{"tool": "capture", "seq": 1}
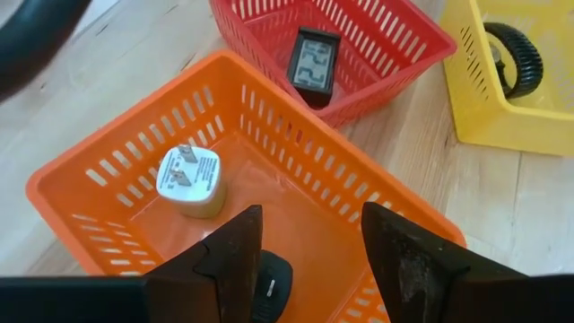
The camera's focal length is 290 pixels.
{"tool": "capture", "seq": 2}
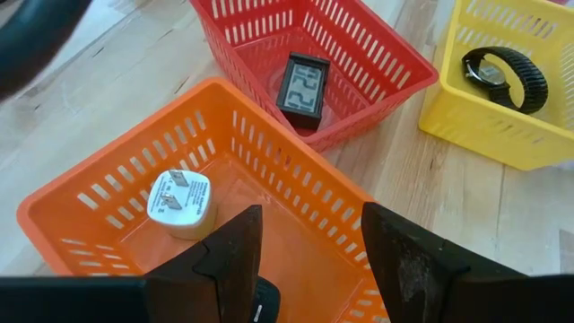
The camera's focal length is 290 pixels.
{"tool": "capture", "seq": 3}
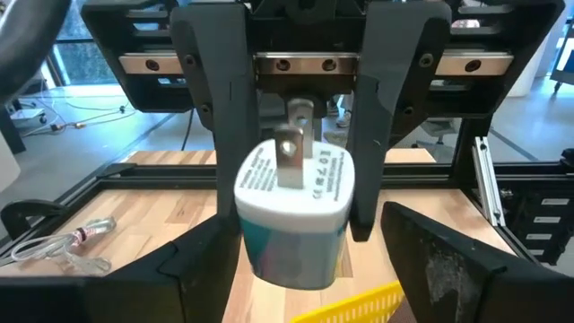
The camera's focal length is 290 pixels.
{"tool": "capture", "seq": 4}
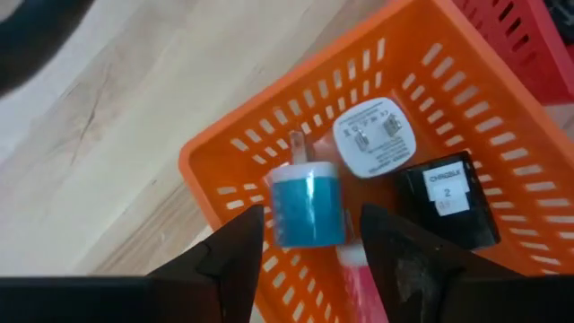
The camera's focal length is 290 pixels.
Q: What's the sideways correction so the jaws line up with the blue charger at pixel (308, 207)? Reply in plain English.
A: Around 2 mm left.
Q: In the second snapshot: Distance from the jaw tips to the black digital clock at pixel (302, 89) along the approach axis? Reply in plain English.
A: That'd be 137 mm.
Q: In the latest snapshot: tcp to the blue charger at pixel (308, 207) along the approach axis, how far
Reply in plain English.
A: 16 mm.
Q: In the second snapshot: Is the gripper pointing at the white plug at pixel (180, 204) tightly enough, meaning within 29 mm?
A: No.
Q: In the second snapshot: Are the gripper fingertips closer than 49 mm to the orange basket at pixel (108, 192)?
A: No.
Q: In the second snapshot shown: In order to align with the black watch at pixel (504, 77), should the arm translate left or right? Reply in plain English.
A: My answer: right.
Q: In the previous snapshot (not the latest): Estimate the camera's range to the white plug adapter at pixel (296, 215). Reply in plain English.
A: Close to 70 mm.
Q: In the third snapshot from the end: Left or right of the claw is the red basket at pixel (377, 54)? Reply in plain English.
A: Right for the red basket at pixel (377, 54).
